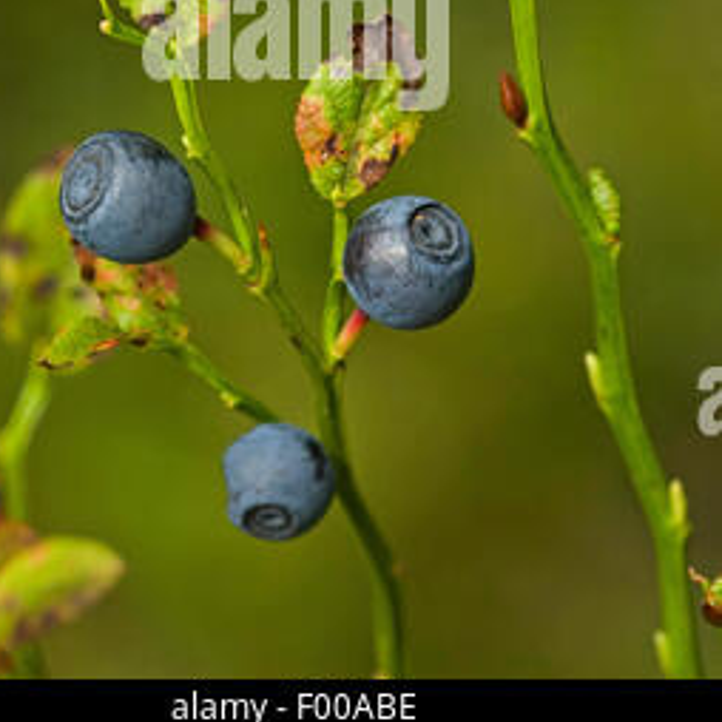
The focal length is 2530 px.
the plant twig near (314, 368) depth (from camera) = 5.3 inches.
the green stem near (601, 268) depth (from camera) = 5.3 inches.
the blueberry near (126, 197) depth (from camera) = 5.3 inches.
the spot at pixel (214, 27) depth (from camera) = 5.3 inches.
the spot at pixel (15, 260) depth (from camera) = 6.7 inches.
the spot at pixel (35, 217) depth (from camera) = 6.7 inches.
